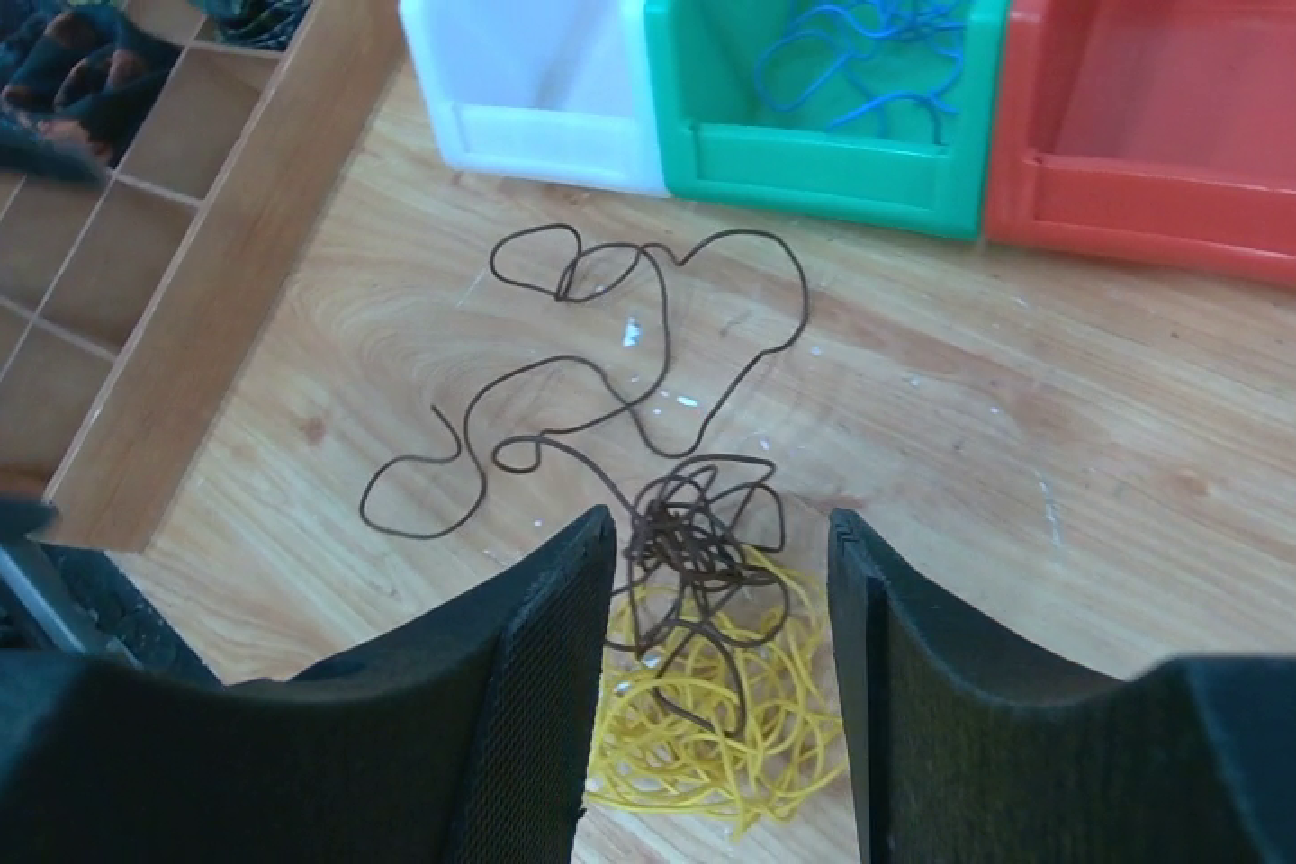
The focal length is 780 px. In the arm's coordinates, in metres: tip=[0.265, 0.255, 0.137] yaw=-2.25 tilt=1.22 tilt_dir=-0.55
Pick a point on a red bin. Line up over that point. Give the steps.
Red bin: pixel (1262, 139)
Going straight down, the gripper lands at: (859, 601)
Offset right in the picture ≈ 0.144 m
Offset up in the picture ≈ 0.145 m
Picture right, in the arm's axes = (cos(yaw), sin(yaw)) = (cos(-2.25), sin(-2.25)) = (-0.628, -0.778)
Picture up, in the arm's axes = (-sin(yaw), cos(yaw)) = (0.778, -0.628)
Move = offset right · picture right + offset up · picture up = 0.144 · (-0.628, -0.778) + 0.145 · (0.778, -0.628) = (0.022, -0.203) m
Target = tip + move = (0.265, 0.255) + (0.022, -0.203) = (0.287, 0.052) m
Distance to move = √(0.022² + (-0.203)²) = 0.204 m
Lined up to begin with (within 0.02 m)? 0.204 ≥ 0.02, so no
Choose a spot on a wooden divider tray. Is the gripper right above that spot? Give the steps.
Wooden divider tray: pixel (143, 261)
Going straight down, the gripper lands at: (859, 601)
Offset right in the picture ≈ -0.391 m
Offset up in the picture ≈ 0.193 m
Picture right, in the arm's axes = (cos(yaw), sin(yaw)) = (cos(-2.25), sin(-2.25)) = (-0.628, -0.778)
Picture up, in the arm's axes = (-sin(yaw), cos(yaw)) = (0.778, -0.628)
Move = offset right · picture right + offset up · picture up = -0.391 · (-0.628, -0.778) + 0.193 · (0.778, -0.628) = (0.396, 0.183) m
Target = tip + move = (0.265, 0.255) + (0.396, 0.183) = (0.661, 0.438) m
Distance to move = √(0.396² + 0.183²) = 0.436 m
Lined up (within 0.02 m)? 0.436 ≥ 0.02, so no
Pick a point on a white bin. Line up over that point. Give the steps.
White bin: pixel (530, 63)
Going straight down, the gripper lands at: (859, 601)
Offset right in the picture ≈ -0.144 m
Offset up in the picture ≈ 0.252 m
Picture right, in the arm's axes = (cos(yaw), sin(yaw)) = (cos(-2.25), sin(-2.25)) = (-0.628, -0.778)
Picture up, in the arm's axes = (-sin(yaw), cos(yaw)) = (0.778, -0.628)
Move = offset right · picture right + offset up · picture up = -0.144 · (-0.628, -0.778) + 0.252 · (0.778, -0.628) = (0.286, -0.046) m
Target = tip + move = (0.265, 0.255) + (0.286, -0.046) = (0.551, 0.209) m
Distance to move = √(0.286² + (-0.046)²) = 0.290 m
Lined up to begin with (within 0.02 m)? 0.290 ≥ 0.02, so no
